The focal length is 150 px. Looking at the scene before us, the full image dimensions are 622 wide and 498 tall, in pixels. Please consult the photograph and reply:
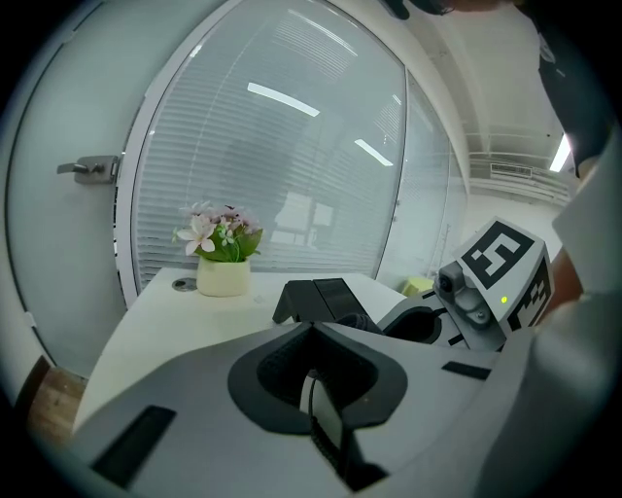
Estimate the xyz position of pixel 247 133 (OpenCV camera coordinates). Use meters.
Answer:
(-0.191, -0.357, 0.358)

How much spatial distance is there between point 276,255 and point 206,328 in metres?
0.343

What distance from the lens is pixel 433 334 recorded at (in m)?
0.102

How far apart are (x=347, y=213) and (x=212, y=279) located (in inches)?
21.77

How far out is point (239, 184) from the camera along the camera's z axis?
1.302 ft

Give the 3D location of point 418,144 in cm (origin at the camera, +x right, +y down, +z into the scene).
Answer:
(77.7, -76.2, 77.3)

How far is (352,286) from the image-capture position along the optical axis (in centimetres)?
54.3

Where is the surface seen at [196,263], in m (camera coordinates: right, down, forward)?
(-0.335, 0.038, 0.372)

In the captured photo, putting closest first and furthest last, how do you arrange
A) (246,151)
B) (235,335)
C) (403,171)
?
(235,335) < (246,151) < (403,171)

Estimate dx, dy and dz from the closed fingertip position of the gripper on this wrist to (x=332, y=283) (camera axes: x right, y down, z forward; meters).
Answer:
(0.032, 0.005, 0.142)

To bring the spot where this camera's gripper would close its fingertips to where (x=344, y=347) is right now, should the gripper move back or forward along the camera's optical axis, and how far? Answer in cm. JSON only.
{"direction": "back", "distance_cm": 3.8}

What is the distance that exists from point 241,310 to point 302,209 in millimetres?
384

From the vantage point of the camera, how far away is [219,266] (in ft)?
0.895

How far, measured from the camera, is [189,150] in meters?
0.295

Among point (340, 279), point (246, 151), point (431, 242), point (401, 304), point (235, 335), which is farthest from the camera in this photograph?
point (431, 242)

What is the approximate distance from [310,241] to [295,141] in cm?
36.9

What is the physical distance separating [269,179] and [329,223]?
0.938 ft

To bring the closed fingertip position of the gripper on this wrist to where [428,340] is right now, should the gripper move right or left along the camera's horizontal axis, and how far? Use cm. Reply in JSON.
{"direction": "right", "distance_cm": 10.2}

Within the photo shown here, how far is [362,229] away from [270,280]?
488 mm

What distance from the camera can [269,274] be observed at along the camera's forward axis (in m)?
0.479

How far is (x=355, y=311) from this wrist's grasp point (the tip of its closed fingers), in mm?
138

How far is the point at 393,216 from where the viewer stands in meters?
0.767

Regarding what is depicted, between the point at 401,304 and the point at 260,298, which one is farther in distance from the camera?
the point at 260,298

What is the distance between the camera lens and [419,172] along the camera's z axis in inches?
33.00

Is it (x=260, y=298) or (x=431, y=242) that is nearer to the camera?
(x=260, y=298)

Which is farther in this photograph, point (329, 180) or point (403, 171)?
point (403, 171)

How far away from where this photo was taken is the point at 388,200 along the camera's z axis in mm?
727
